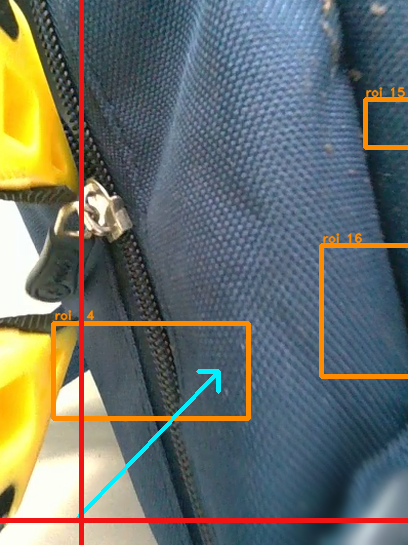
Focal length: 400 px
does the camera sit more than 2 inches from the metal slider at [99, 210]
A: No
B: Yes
B
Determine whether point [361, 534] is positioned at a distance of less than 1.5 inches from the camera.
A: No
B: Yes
A
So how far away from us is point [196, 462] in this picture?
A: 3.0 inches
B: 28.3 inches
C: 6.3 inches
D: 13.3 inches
A
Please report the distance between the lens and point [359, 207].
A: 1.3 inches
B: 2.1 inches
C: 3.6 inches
B
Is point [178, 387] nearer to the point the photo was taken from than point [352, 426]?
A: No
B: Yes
A
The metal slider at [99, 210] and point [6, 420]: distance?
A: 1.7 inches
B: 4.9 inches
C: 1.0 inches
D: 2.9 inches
A
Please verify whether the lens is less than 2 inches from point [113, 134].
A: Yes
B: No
B
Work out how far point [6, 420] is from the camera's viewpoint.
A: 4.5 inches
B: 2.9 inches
B
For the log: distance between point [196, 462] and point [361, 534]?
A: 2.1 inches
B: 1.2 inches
B
